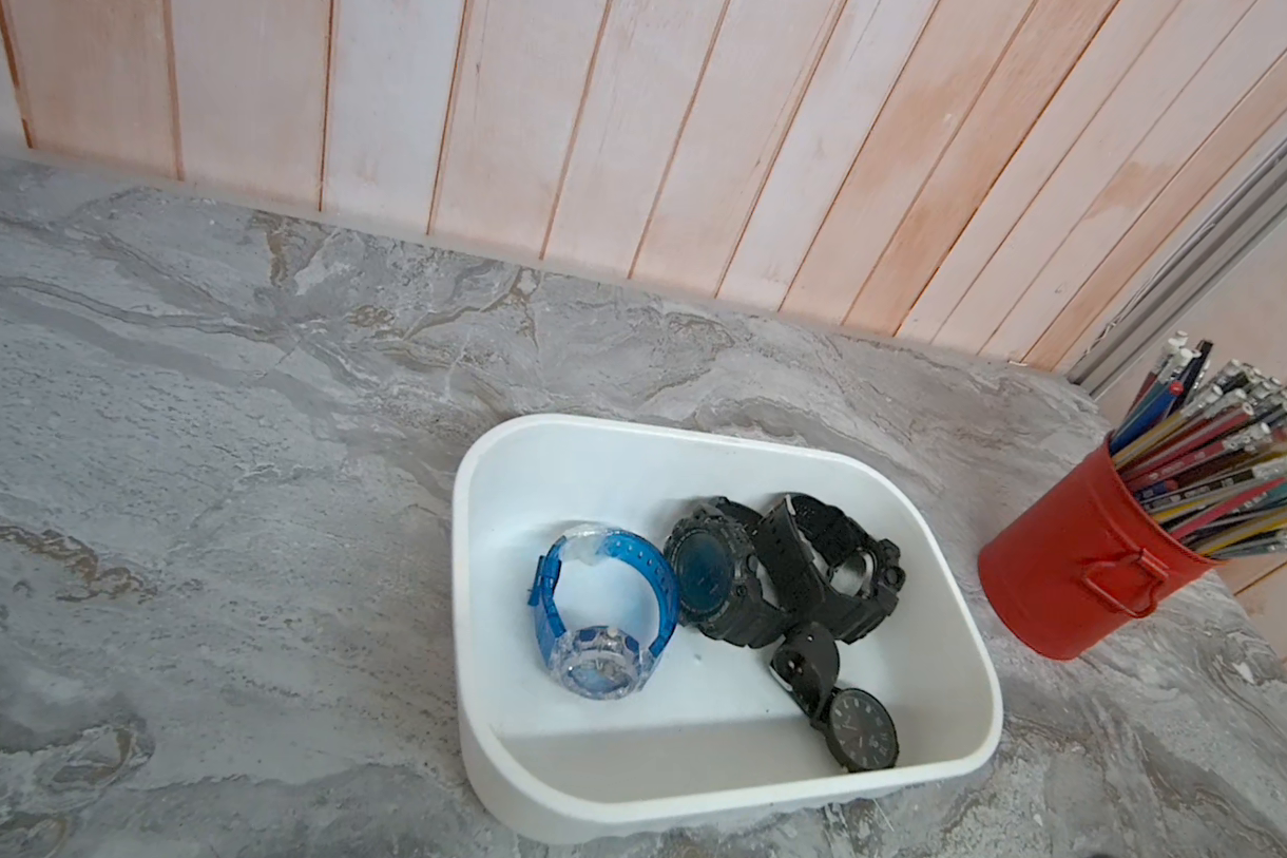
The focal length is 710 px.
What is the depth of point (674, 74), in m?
0.437
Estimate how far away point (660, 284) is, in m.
0.540
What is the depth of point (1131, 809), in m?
0.413
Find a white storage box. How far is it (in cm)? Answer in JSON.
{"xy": [709, 747], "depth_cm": 31.5}
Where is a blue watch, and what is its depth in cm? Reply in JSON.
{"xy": [596, 659], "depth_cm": 28.6}
